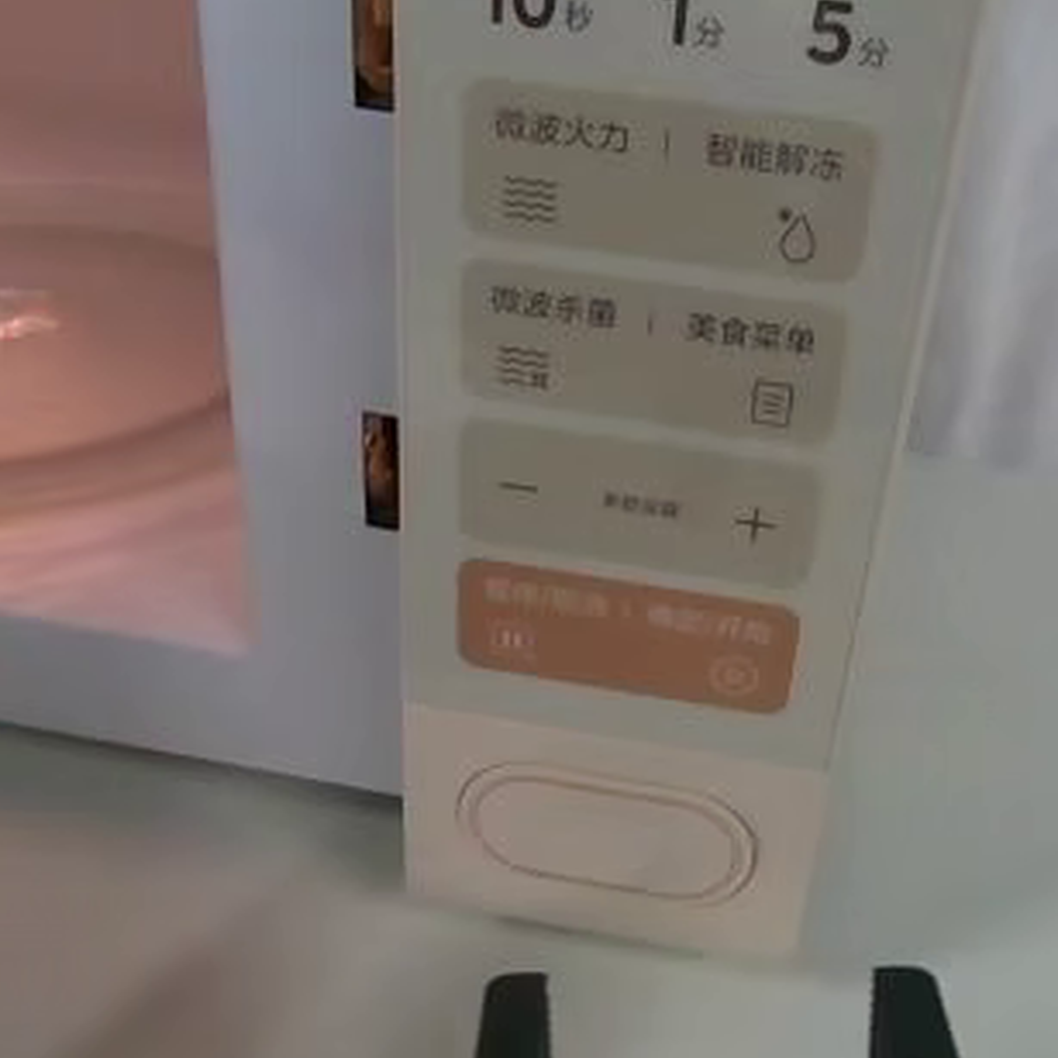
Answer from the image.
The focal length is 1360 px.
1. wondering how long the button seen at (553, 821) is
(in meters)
0.058 meters.
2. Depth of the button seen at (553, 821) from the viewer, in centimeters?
26.3 centimeters.
